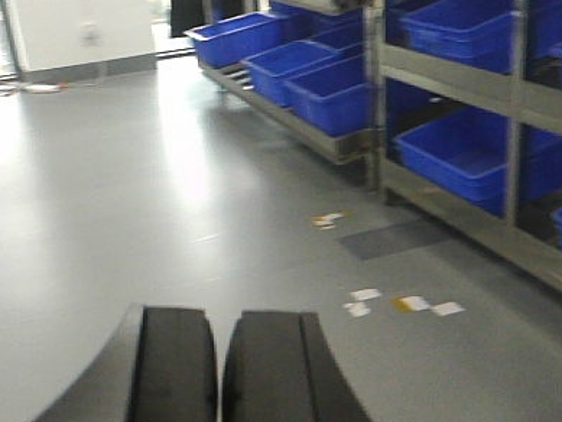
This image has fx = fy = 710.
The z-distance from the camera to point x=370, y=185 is 263.7 centimeters.
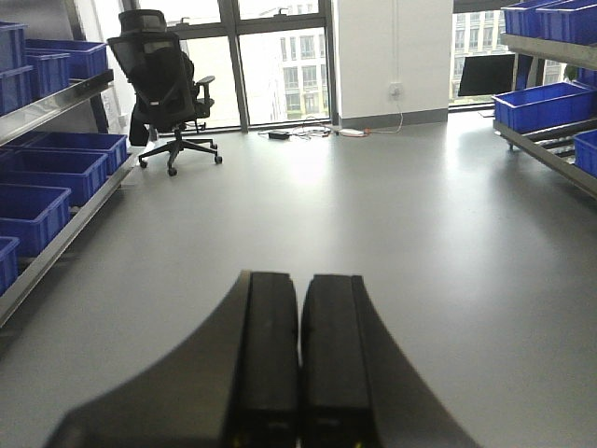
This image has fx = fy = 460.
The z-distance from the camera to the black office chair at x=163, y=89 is 325.0 centimeters.
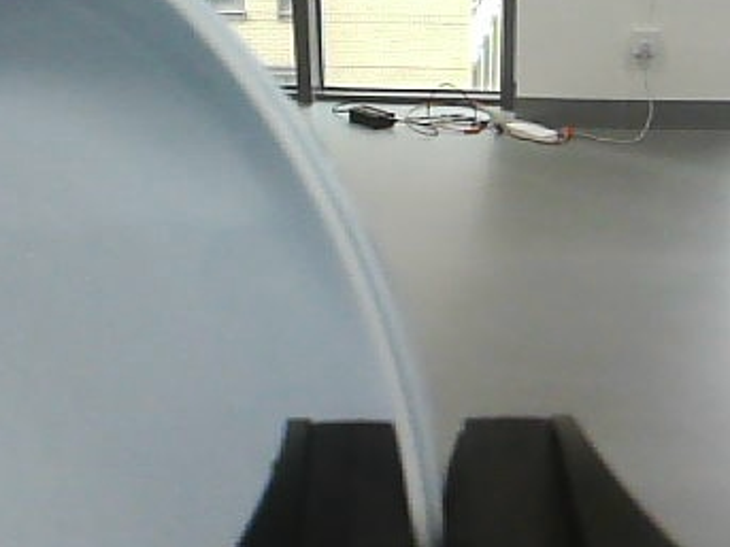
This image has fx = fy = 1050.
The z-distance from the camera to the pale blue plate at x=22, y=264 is 16.2 centimeters.
